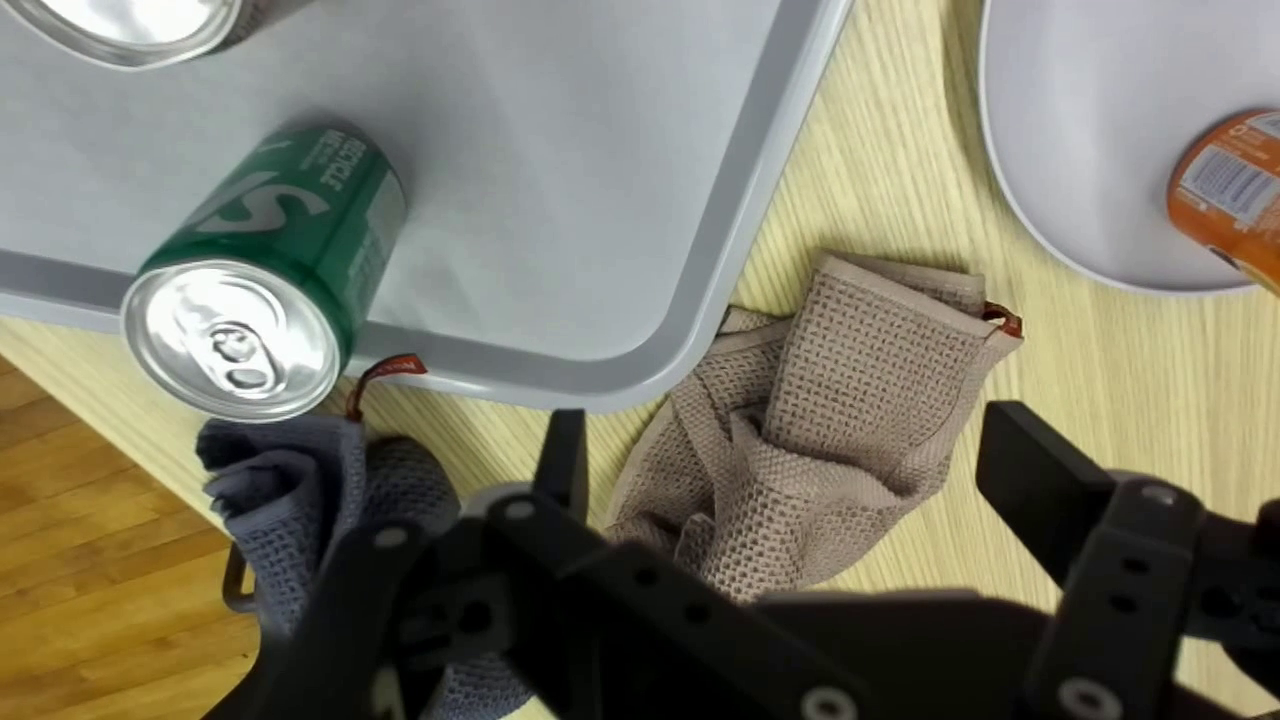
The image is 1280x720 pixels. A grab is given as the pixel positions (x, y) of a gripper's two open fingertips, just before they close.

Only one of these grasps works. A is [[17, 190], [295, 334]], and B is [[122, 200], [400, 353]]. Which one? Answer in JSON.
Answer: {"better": "B", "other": "finger_hits_object"}

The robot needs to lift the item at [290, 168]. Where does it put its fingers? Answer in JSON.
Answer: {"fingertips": [[135, 212], [388, 349]]}

